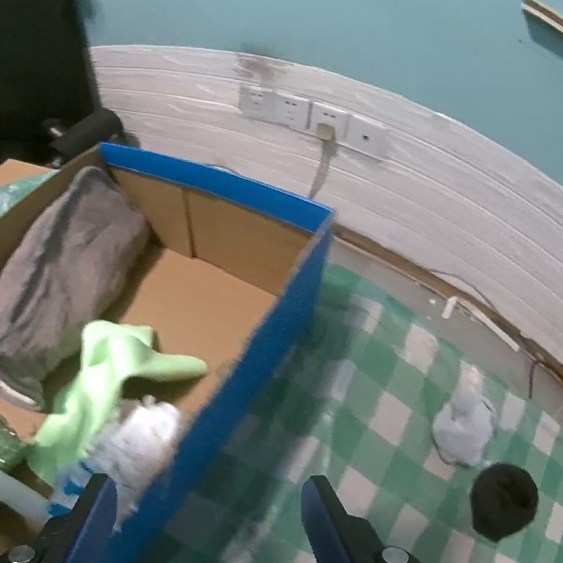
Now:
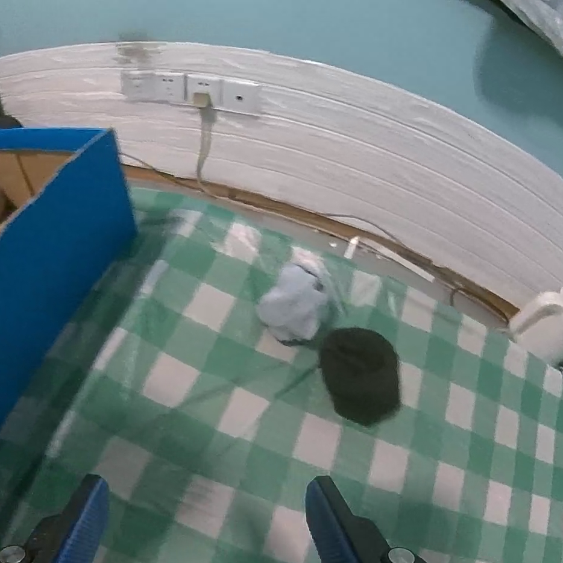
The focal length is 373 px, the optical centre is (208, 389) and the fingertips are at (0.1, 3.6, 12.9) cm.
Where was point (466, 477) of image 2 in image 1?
out of view
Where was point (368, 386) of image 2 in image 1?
[509, 515]
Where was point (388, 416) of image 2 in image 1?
[510, 533]
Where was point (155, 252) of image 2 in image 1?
[340, 346]
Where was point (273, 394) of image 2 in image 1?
[433, 513]
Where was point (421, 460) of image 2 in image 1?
out of view
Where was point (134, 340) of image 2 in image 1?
[325, 452]
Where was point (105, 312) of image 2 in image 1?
[292, 411]
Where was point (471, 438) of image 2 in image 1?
[558, 550]
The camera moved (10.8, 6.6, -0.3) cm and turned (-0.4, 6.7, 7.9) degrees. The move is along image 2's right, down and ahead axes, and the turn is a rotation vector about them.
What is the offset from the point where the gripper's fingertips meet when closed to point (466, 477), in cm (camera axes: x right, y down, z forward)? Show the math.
Same point in image 1: out of view, so can't triangulate
Estimated depth ≈ 24.0 cm
Right of the camera ≈ 20.6 cm
Down from the camera ≈ 7.1 cm
From the fingertips = (right, down, depth) − fingertips = (20.6, 7.1, 24.0) − (0.1, 3.6, 12.9) = (20.5, 3.5, 11.1) cm
Would closing now pinch that exact spot? no
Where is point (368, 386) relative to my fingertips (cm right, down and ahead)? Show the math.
Same point in image 1: (509, 515)
Lens distortion: too large to triangulate
Estimated depth ≈ 22.0 cm
Right of the camera ≈ 10.1 cm
Down from the camera ≈ -0.2 cm
From the fingertips = (right, down, depth) − fingertips = (10.1, -0.2, 22.0) − (0.1, 3.6, 12.9) = (10.0, -3.8, 9.1) cm
Would closing now pinch that exact spot? no
